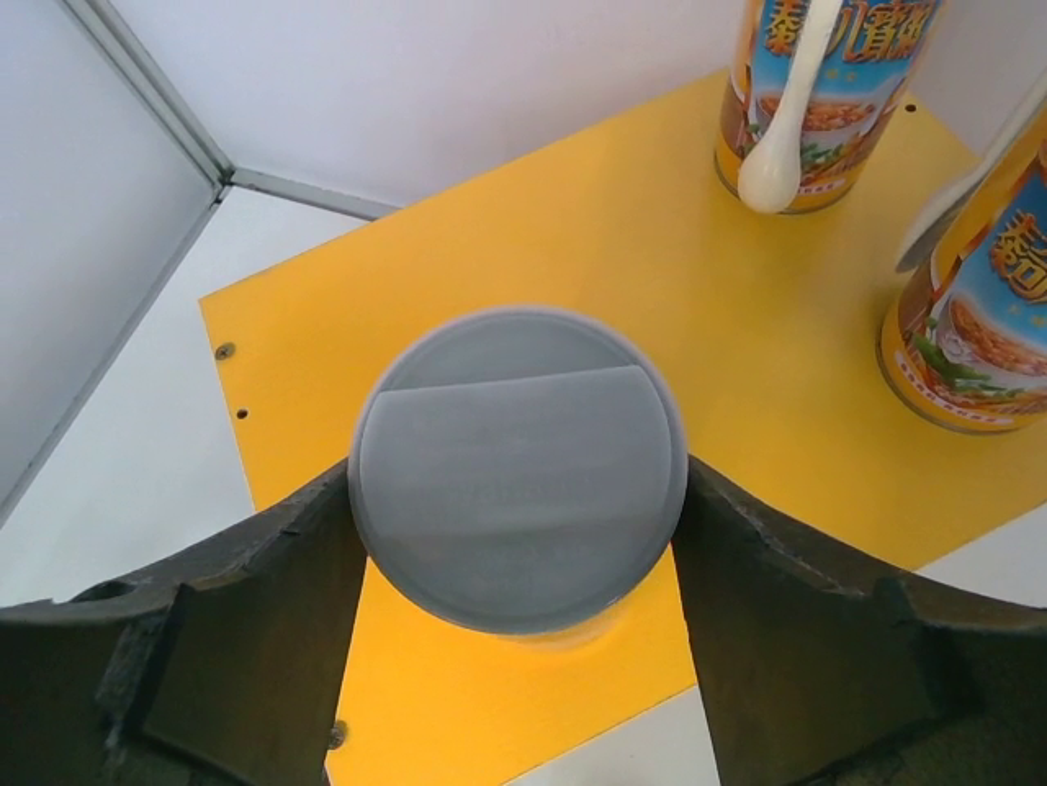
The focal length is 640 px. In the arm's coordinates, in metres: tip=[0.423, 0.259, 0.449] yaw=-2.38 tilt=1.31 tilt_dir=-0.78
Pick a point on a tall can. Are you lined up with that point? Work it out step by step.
Tall can: at (877, 41)
Spot straight below the gripper: (520, 465)
Error right in the picture ≈ 0.113 m
Error up in the picture ≈ 0.138 m
Picture right, in the arm's axes = (cos(yaw), sin(yaw)) = (cos(-2.38), sin(-2.38)) = (-0.724, -0.690)
Picture up, in the arm's axes = (-sin(yaw), cos(yaw)) = (0.690, -0.724)
Move = error right * picture right + error up * picture up = 0.113 * (-0.724, -0.690) + 0.138 * (0.690, -0.724) = (0.013, -0.178) m
Goal = tip + move = (0.423, 0.259) + (0.013, -0.178) = (0.436, 0.081) m
Length of the move = sqrt(0.013^2 + (-0.178)^2) = 0.178 m
Lined up (within 0.02 m)? 0.178 >= 0.02, so no
